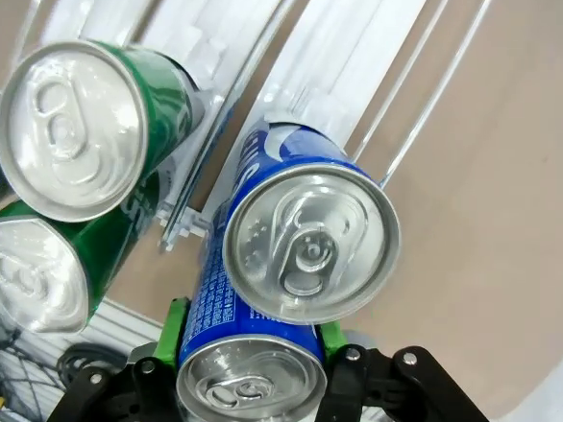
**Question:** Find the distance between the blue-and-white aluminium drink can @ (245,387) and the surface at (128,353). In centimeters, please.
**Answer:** 46.0 centimetres

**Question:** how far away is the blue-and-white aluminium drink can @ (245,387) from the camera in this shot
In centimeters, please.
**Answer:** 10.3 centimetres

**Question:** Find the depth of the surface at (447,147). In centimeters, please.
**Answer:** 23.4 centimetres

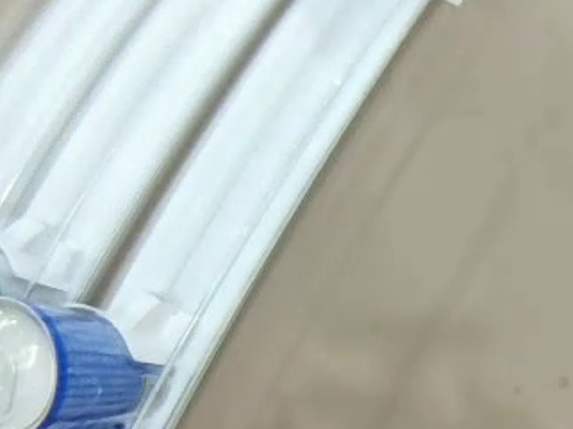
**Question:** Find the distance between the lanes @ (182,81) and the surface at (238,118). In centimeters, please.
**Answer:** 4.3 centimetres

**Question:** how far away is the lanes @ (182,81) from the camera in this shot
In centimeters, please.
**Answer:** 37.6 centimetres

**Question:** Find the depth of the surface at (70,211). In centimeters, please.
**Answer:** 36.6 centimetres

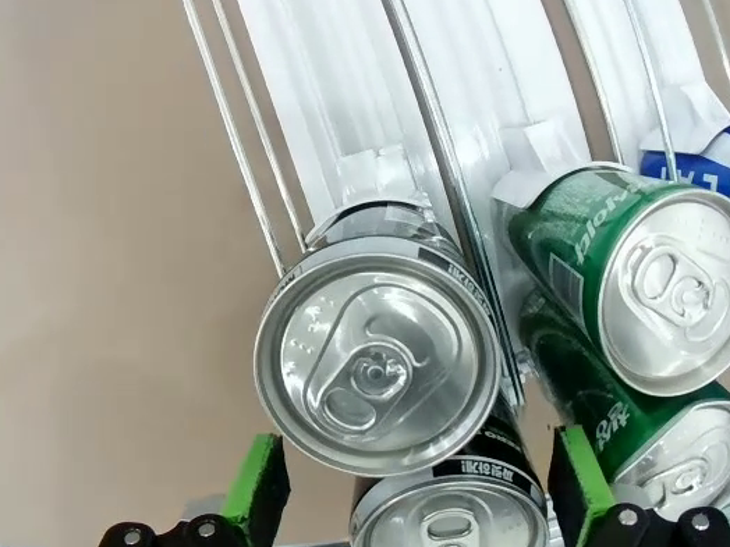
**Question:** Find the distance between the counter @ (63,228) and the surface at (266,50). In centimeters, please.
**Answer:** 15.6 centimetres

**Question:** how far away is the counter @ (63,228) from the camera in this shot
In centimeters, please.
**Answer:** 25.8 centimetres

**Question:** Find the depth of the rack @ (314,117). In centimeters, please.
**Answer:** 22.7 centimetres

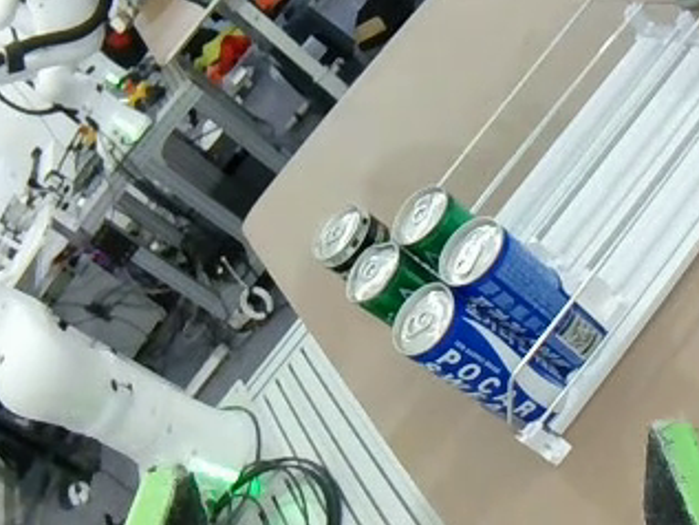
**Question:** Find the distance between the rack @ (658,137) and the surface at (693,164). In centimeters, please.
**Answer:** 5.5 centimetres

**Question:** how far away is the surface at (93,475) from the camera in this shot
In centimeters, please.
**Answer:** 323.2 centimetres

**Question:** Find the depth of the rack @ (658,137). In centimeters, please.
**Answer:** 63.3 centimetres

